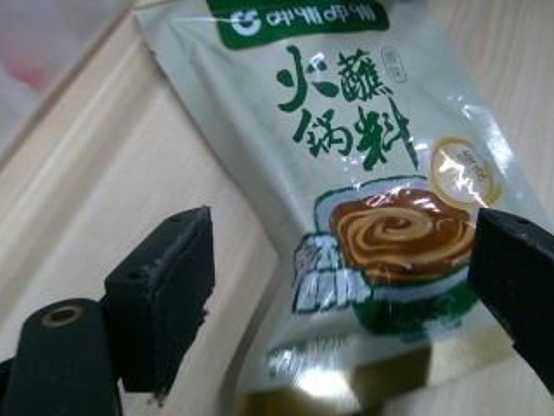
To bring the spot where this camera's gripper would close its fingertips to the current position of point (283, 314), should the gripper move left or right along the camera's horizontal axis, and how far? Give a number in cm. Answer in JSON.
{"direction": "left", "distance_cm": 1.8}

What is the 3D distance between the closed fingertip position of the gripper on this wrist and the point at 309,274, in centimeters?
1.8

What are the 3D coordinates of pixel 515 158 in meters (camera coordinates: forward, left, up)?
(0.145, -0.098, 0.020)

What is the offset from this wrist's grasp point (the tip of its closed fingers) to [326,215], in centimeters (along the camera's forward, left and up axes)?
(0.3, 0.5, 0.4)

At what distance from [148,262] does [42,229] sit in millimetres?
75

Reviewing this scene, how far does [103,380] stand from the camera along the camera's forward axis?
54 millimetres

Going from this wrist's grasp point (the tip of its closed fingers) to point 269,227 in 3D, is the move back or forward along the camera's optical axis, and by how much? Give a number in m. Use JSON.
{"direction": "forward", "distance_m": 0.018}

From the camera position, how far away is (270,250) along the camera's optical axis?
0.128 m

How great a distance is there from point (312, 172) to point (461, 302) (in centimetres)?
6.0

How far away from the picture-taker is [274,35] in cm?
14.1

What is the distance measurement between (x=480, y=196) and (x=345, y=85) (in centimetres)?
6.3

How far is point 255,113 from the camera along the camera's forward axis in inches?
5.17

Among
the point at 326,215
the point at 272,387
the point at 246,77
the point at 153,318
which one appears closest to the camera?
the point at 153,318

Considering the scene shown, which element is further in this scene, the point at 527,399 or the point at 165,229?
the point at 527,399

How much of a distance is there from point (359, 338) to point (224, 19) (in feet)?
0.399

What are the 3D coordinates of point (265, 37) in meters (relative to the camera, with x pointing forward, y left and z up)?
(0.141, 0.004, 0.064)

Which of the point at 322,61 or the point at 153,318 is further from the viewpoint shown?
the point at 322,61

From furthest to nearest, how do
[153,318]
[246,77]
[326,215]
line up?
[246,77], [326,215], [153,318]

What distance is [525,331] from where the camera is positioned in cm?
6.8

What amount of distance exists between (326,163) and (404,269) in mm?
43

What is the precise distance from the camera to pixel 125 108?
148 mm

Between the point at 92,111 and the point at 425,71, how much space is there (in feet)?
0.437

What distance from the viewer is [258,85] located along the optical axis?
13.5cm

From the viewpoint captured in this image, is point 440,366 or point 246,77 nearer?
point 440,366

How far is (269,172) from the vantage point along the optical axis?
0.124 meters

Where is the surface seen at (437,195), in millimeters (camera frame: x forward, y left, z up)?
(122, -54, 4)

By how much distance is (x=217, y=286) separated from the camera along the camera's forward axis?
12.3 cm
